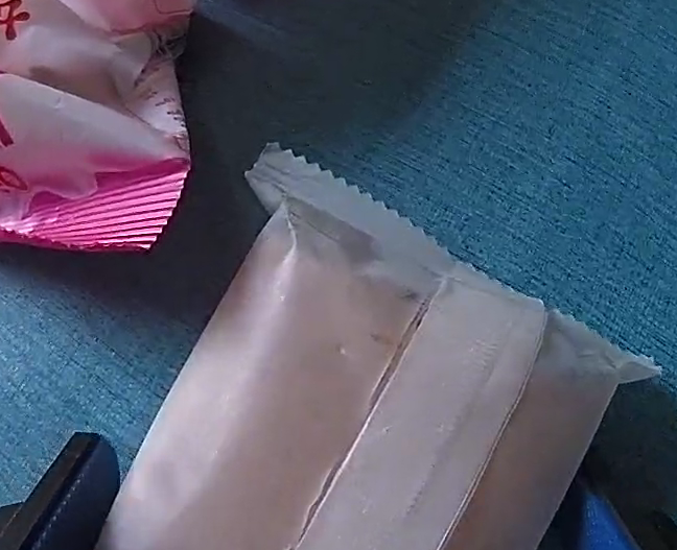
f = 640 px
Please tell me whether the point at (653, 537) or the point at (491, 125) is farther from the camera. point at (491, 125)
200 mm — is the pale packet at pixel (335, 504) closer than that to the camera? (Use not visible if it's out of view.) yes
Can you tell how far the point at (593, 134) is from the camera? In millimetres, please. 137
